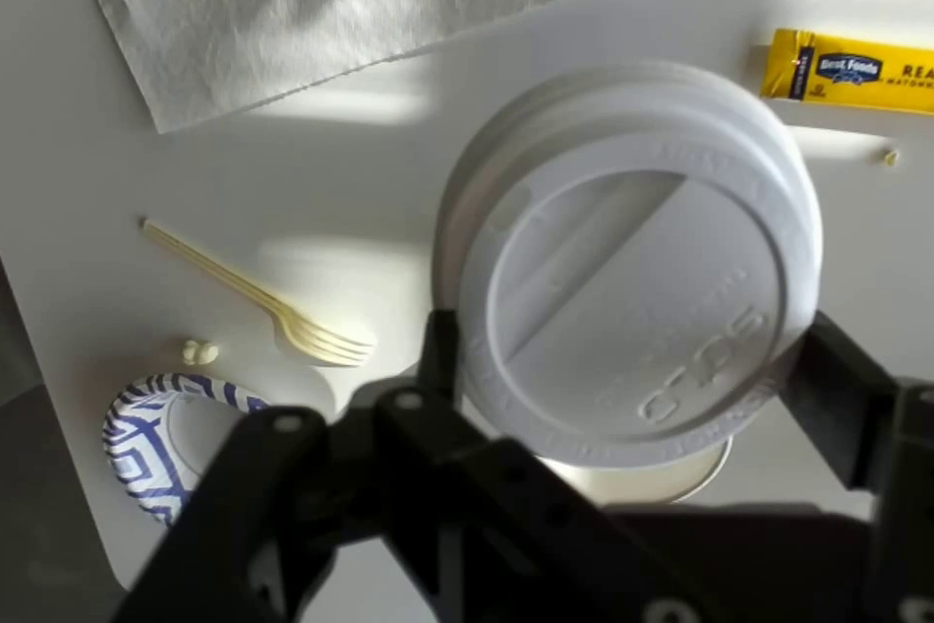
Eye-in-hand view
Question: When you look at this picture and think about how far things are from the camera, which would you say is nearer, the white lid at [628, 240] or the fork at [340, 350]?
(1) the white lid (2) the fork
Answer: (1) the white lid

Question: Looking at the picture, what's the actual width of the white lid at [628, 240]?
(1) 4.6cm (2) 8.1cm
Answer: (2) 8.1cm

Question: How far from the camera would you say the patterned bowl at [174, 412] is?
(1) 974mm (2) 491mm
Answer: (2) 491mm

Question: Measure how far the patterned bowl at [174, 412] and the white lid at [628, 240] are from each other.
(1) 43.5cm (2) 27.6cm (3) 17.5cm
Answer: (1) 43.5cm

